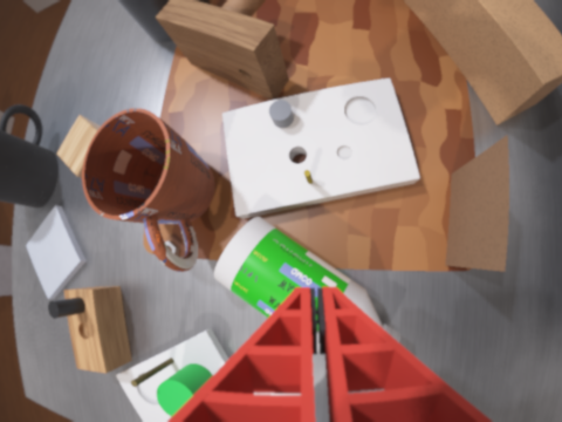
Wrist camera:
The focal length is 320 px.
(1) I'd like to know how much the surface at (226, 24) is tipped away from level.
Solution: 0°.
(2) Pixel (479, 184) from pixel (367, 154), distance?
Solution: 8.8 cm.
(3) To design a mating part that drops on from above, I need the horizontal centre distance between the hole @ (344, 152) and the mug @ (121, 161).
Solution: 14.3 cm.
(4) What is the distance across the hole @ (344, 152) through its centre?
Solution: 1.2 cm.
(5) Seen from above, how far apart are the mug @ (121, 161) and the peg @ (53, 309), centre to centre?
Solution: 13.8 cm.
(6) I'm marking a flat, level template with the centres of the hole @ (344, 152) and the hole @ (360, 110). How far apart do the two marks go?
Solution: 3.9 cm.
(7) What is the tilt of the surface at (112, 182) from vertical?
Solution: 3°.
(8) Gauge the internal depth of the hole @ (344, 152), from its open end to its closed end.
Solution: 0.3 cm.
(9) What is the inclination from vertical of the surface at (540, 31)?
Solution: 90°.
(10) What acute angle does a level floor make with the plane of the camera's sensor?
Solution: 12°.
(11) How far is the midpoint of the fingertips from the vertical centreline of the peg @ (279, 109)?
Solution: 12.6 cm.
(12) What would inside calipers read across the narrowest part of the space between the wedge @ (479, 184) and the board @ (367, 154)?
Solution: 3.3 cm.
